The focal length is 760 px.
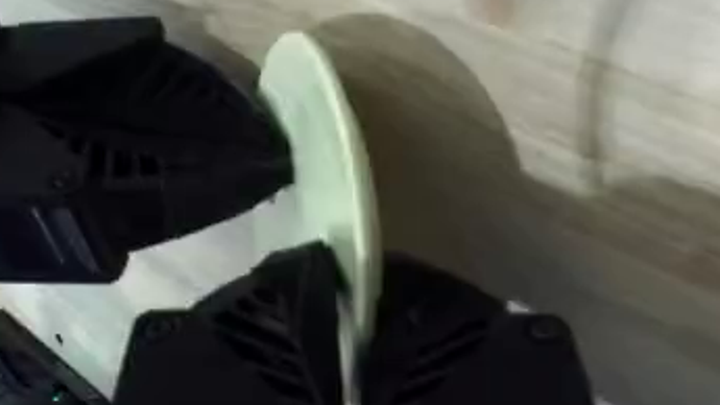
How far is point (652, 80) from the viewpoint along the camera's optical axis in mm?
169

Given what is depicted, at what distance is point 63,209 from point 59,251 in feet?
0.056

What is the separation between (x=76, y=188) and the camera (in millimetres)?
198

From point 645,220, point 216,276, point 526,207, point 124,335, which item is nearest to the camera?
point 645,220

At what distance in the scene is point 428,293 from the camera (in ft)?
0.534

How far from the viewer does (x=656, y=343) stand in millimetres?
193

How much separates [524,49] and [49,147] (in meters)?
0.130

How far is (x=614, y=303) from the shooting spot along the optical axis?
0.645 ft

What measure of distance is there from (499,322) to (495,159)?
0.215ft

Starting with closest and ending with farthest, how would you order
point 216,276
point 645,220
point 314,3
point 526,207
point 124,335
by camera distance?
point 645,220
point 526,207
point 314,3
point 216,276
point 124,335

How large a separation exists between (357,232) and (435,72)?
57 millimetres

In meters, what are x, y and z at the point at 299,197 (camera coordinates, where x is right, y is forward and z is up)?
(-0.018, 0.227, 0.002)

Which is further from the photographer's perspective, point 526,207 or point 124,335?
point 124,335

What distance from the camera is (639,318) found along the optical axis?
0.194 meters

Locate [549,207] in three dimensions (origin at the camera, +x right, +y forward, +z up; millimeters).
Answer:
(49, 199, -1)

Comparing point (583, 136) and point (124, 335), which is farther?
point (124, 335)

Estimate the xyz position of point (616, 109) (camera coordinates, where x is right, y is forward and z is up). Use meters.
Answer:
(0.059, 0.177, 0.021)

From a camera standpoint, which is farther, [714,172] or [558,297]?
[558,297]

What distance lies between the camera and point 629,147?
17.8 cm

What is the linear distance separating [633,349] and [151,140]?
0.146 meters

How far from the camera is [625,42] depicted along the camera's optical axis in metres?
0.170

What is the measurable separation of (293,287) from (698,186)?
0.303 feet

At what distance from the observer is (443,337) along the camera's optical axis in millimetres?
148
